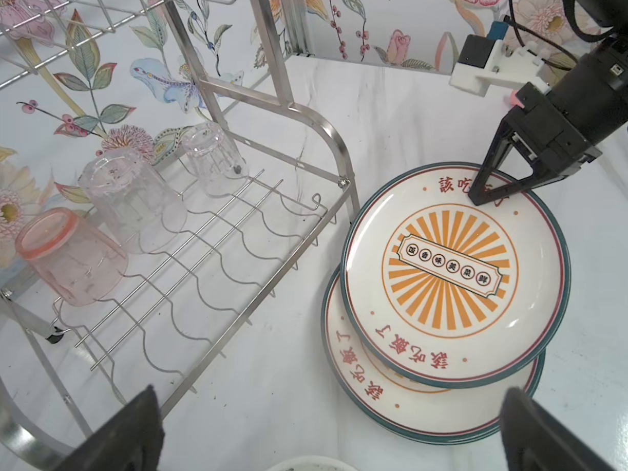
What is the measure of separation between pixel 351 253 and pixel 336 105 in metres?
0.356

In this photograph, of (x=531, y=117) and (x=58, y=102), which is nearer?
(x=531, y=117)

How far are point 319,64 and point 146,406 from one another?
0.746 metres

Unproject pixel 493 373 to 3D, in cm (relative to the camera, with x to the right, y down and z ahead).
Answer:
(14.4, 10.2, 27.5)

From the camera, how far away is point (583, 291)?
1.105 feet

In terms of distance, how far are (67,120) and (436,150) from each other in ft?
1.802

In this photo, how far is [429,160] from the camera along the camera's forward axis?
489mm

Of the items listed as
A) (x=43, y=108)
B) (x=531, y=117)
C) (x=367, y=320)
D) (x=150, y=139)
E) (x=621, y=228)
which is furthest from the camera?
(x=150, y=139)

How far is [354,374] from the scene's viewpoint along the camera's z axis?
316 mm

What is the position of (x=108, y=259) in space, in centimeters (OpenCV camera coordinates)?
(-22.6, 2.3, 39.8)

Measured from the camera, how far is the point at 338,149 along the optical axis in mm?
351

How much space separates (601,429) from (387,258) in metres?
0.211

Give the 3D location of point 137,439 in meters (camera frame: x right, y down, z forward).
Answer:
(-0.042, 0.046, 0.089)

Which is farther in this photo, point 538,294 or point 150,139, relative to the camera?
point 150,139

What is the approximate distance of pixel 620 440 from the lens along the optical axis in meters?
0.267

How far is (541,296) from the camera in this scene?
11.07 inches

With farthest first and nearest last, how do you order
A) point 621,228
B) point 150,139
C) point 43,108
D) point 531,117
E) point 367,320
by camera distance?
1. point 150,139
2. point 43,108
3. point 621,228
4. point 367,320
5. point 531,117

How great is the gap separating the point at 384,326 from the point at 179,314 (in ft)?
0.794

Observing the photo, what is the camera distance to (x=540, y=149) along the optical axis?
0.266 m

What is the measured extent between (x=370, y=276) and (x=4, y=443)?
0.922 feet

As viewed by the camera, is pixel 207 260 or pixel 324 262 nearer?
pixel 324 262

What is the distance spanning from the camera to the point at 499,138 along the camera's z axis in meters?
0.296

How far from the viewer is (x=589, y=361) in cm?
30.2
